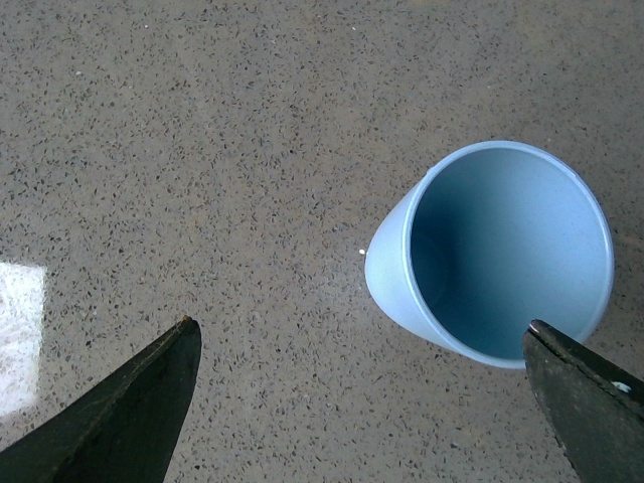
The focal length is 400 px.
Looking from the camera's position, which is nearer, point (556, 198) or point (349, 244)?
point (556, 198)

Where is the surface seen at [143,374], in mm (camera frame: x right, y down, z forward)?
(-34, 24, 76)

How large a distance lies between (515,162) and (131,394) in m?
0.140

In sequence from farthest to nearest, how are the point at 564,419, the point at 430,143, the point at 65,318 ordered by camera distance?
the point at 430,143 → the point at 65,318 → the point at 564,419

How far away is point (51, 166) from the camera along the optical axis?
0.221 metres

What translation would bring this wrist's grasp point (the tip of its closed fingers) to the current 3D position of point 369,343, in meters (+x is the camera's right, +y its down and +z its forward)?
(0.018, 0.033, 0.125)

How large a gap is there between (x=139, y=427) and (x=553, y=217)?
0.151 metres

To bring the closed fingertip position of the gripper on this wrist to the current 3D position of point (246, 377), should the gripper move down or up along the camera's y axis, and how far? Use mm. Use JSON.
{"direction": "down", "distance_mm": 49}

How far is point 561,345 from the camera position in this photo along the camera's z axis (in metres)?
0.087

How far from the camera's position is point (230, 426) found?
210 mm

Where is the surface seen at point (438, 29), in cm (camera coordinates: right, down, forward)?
(7.9, -14.7, 26.9)

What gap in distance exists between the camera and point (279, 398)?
21.5 cm

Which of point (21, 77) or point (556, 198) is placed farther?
point (21, 77)

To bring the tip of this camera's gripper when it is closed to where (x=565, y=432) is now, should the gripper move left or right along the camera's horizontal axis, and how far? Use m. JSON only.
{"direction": "right", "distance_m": 0.044}

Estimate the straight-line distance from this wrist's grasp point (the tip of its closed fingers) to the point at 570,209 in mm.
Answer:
98

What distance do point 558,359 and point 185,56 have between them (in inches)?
9.82

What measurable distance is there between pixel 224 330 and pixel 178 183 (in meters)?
0.087

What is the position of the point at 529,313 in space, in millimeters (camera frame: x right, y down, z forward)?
(81, 26, 155)

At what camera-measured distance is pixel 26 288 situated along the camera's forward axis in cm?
20.9

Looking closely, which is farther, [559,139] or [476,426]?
[559,139]

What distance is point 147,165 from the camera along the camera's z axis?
0.228m

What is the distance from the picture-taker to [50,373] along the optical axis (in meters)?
0.203

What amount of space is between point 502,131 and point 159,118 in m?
0.216

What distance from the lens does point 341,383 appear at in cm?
22.1

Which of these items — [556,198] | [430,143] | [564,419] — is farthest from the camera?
[430,143]

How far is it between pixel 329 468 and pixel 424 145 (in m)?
0.196

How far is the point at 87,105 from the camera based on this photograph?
23.0 cm
